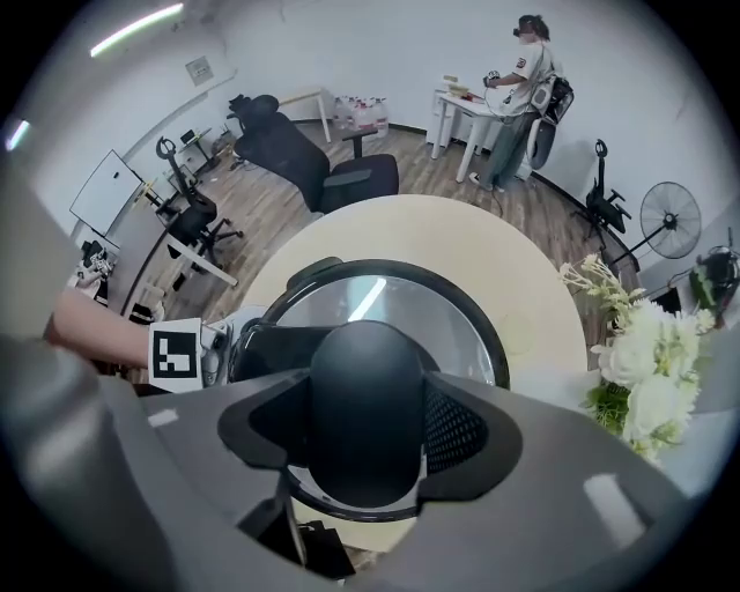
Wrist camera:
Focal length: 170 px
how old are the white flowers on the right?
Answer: I can't tell the age of the flowers from a photo.
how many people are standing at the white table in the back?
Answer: One person
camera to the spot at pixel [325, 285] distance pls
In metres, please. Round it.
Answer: About 0.2m.
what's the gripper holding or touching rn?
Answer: It looks to be at a round, clear lid-like object with a black rim.
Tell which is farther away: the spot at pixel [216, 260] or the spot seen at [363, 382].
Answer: The spot at pixel [216, 260].
